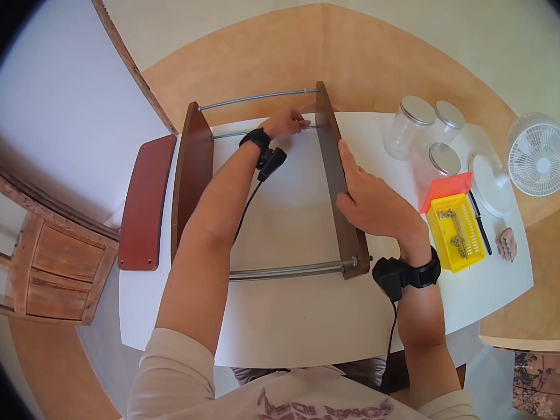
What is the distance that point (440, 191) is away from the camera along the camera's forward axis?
35.8 centimetres

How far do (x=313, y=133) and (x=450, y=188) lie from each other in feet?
1.18

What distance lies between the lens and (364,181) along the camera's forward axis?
0.841ft

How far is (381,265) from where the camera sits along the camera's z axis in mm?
248

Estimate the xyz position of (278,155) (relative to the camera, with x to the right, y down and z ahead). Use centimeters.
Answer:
(-0.4, -10.7, 41.3)

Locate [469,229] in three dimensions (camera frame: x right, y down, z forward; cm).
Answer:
(43.0, 4.0, 35.0)

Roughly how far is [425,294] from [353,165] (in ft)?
0.69

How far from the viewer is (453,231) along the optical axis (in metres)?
0.38

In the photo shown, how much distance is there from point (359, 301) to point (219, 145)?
1.697 feet

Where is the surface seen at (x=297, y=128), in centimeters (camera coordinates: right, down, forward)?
(3.5, -17.7, 44.3)

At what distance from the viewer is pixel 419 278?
221mm

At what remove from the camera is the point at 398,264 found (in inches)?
9.50

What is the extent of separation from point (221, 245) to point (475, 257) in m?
0.52

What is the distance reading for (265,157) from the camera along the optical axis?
396 millimetres

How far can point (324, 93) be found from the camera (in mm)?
377

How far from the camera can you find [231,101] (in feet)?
1.38
